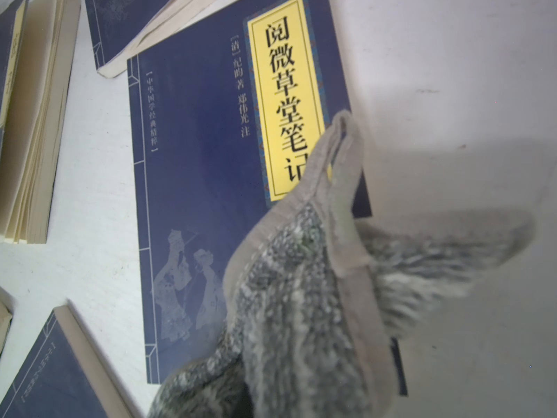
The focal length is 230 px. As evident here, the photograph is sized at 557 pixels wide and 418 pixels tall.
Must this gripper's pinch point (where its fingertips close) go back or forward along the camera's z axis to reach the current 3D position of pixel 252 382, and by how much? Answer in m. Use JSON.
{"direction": "back", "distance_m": 0.029}

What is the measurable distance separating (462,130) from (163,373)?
0.638 feet

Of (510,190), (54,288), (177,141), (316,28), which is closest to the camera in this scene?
(510,190)

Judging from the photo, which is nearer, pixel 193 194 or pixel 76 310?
pixel 193 194

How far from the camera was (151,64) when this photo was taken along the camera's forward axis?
15.9 cm

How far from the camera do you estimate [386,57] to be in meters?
0.12

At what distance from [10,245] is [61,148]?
0.09 meters

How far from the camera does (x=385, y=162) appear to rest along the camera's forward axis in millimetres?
113

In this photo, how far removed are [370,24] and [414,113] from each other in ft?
0.16

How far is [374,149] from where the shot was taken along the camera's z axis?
0.11m

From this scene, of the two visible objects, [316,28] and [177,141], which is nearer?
[316,28]

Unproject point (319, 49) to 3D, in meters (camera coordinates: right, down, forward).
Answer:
(0.021, -0.078, 0.122)

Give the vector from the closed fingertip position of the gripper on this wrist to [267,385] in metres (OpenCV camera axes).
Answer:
(-0.002, -0.006, -0.032)

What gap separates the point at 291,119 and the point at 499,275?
0.11 metres

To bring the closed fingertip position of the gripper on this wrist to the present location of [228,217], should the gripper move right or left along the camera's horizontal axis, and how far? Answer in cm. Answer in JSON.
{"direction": "left", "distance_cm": 2.6}

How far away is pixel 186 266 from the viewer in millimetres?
136

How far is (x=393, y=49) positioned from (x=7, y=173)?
27.3 centimetres

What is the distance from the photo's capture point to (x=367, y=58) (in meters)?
0.12

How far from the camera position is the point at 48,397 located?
0.15 meters

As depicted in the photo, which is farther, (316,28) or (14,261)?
(14,261)

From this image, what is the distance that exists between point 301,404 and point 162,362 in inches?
4.57

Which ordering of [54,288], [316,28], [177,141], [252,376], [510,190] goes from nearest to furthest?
[252,376], [510,190], [316,28], [177,141], [54,288]

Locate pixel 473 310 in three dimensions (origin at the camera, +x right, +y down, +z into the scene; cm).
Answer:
(8.2, 4.0, 10.0)

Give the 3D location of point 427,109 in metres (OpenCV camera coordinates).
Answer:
(0.069, -0.043, 0.109)

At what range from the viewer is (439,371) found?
103 millimetres

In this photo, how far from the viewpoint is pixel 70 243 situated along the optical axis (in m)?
0.17

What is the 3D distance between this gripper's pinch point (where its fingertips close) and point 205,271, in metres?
0.06
